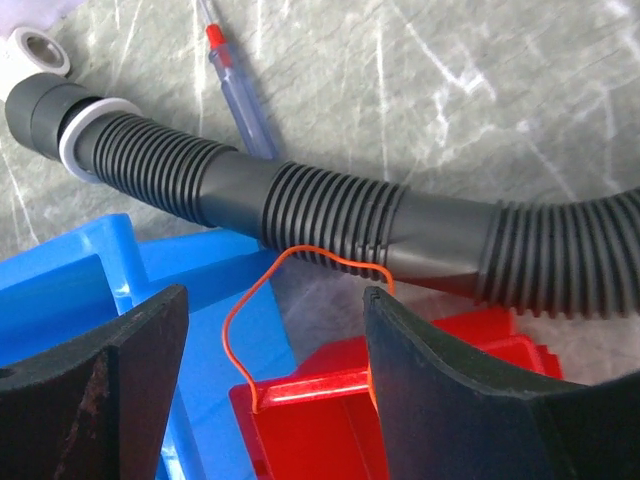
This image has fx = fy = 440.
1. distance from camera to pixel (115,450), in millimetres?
86 mm
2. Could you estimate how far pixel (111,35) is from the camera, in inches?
11.0 in
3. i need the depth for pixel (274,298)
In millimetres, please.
255 mm
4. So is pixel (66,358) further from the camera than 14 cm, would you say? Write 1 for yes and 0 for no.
0
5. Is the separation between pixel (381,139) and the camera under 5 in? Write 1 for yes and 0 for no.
0
